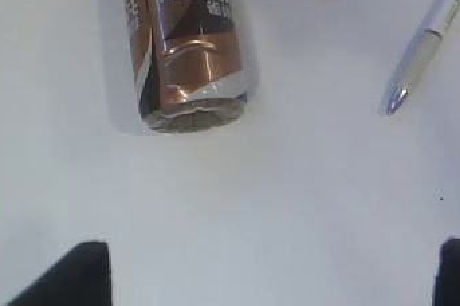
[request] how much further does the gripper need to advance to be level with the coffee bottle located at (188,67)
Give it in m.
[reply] 0.214 metres along the approach axis.
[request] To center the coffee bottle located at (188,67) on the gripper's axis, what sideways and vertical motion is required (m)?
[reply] Go 0.041 metres to the left and 0.024 metres down.
